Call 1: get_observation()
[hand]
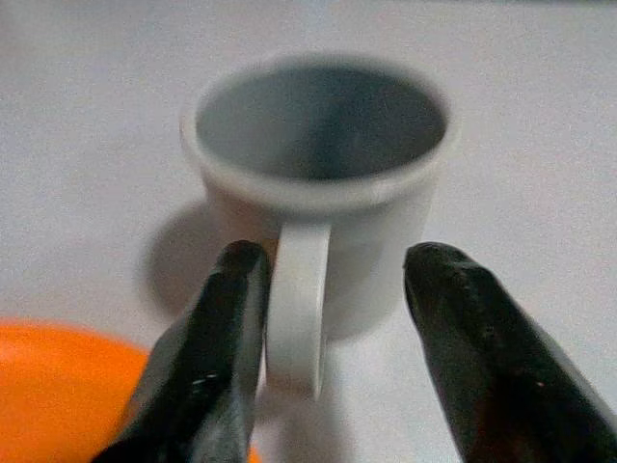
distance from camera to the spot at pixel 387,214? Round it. Its depth is about 0.10 m.
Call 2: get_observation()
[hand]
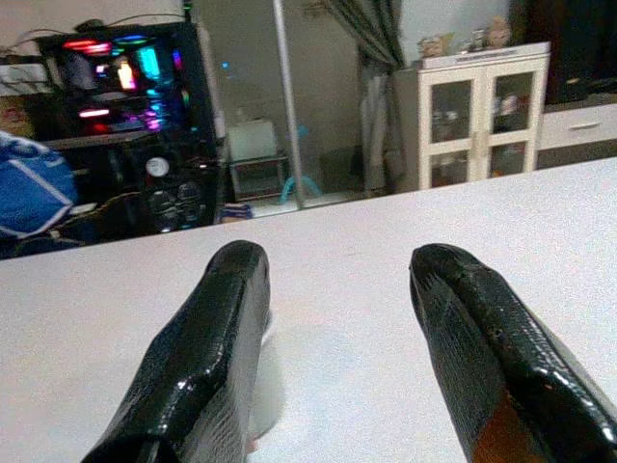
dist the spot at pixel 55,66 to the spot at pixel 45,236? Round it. 0.56 m
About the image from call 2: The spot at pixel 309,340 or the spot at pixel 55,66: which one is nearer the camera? The nearer one is the spot at pixel 309,340.
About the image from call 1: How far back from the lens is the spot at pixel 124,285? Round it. Approximately 0.16 m.
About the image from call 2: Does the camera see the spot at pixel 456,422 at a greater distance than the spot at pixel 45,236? no
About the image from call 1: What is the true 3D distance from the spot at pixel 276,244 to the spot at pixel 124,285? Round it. Estimated: 0.09 m.
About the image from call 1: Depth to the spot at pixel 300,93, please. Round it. Depth: 0.15 m.
